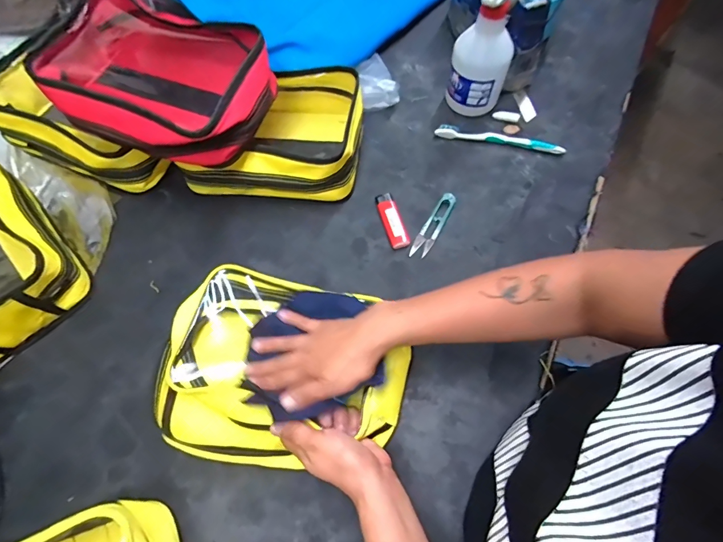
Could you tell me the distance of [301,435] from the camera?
36.0 centimetres

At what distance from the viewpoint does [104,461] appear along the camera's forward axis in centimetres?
41.3

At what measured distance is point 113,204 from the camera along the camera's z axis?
1.805ft

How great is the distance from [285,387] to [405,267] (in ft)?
0.674

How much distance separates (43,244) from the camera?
44.1 cm

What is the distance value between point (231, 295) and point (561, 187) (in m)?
0.461

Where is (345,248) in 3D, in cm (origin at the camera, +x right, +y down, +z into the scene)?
(-2.1, -2.9, 50.2)

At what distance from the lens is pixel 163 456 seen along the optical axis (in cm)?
41.4

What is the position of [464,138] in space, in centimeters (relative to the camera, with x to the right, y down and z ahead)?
(15.0, -19.4, 55.9)

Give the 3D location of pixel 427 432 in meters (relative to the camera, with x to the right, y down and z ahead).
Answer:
(0.070, 0.172, 0.408)

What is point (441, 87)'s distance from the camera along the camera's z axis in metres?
0.608

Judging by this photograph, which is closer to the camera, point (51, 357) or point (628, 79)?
point (51, 357)

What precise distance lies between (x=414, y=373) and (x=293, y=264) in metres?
0.206

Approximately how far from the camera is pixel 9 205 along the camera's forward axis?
0.462 m

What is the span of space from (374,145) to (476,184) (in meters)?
0.159

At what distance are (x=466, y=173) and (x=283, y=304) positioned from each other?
311mm

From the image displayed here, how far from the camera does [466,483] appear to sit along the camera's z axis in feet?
1.274

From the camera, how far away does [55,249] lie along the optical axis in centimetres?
45.9

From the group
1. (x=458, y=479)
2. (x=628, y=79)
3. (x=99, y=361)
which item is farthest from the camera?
(x=628, y=79)

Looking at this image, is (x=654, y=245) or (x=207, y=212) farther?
(x=654, y=245)

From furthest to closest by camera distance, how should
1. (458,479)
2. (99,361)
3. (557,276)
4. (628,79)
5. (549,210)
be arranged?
1. (628,79)
2. (549,210)
3. (99,361)
4. (458,479)
5. (557,276)

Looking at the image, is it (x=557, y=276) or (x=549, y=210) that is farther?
(x=549, y=210)

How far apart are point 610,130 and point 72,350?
2.556 ft
